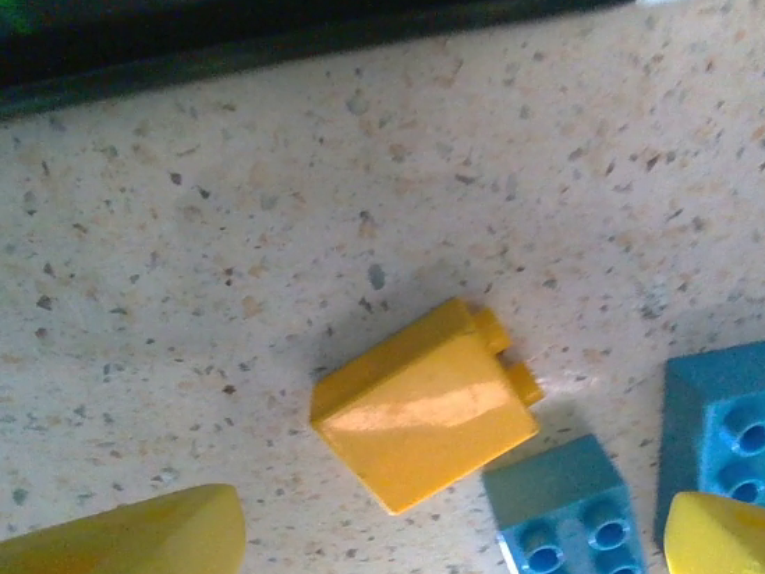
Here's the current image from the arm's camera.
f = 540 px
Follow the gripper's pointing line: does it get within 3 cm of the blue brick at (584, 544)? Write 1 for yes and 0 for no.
0
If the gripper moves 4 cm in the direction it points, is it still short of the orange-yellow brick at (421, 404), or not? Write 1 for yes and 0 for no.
0
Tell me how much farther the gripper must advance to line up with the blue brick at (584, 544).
2 cm
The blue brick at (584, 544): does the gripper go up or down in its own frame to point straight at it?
down
